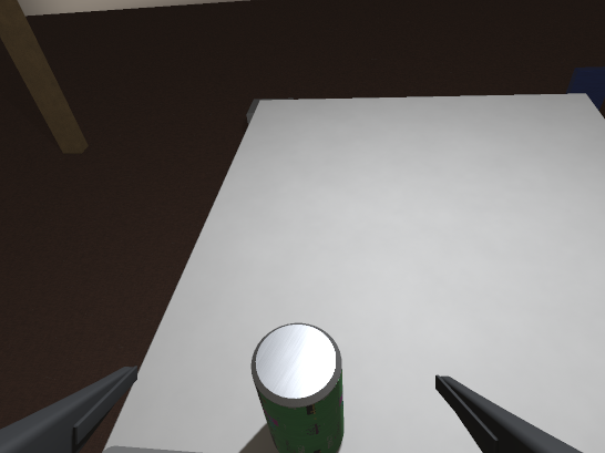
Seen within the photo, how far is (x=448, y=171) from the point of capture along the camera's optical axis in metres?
0.65

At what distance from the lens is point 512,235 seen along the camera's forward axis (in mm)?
548

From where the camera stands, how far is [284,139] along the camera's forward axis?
2.498 ft

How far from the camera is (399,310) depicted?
479 millimetres

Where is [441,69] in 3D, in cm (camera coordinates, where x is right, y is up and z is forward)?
(86.0, 97.7, 266.4)

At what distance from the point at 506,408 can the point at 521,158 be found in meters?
0.41

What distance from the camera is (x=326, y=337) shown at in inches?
12.54

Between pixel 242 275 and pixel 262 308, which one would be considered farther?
pixel 242 275

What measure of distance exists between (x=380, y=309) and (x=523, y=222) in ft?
0.78

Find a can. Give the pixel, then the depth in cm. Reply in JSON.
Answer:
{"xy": [300, 392], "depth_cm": 28.9}

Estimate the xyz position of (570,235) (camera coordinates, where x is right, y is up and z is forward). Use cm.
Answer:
(33.0, -1.1, 54.1)

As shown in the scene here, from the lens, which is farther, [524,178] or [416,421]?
[524,178]

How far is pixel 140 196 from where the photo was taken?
1.96 m

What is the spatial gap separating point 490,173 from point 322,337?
1.466ft

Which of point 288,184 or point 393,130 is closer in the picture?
point 288,184

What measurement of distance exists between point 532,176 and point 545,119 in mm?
173

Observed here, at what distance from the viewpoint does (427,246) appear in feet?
1.79

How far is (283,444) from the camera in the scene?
34.4cm
